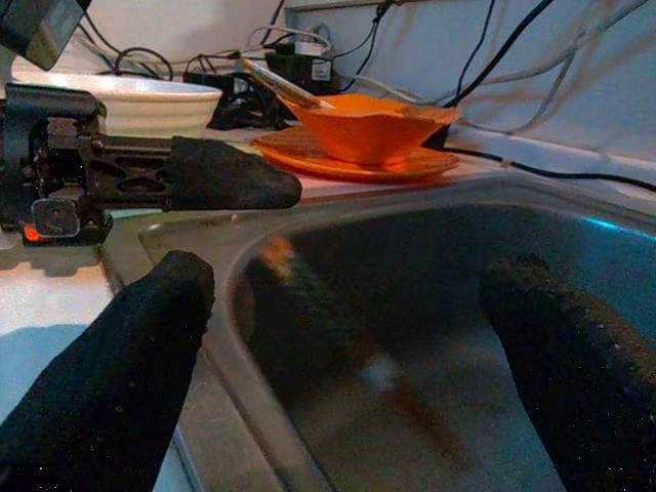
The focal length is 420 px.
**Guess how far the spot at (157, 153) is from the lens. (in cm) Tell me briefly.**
Somewhere near 15.2 centimetres.

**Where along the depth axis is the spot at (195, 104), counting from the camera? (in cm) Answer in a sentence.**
It's roughly 28.9 centimetres from the lens.

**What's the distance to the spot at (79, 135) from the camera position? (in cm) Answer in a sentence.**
The depth is 14.3 centimetres.

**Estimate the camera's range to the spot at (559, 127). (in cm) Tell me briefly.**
Roughly 46.9 centimetres from the viewpoint.

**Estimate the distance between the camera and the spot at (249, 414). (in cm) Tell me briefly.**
Close to 12.5 centimetres.

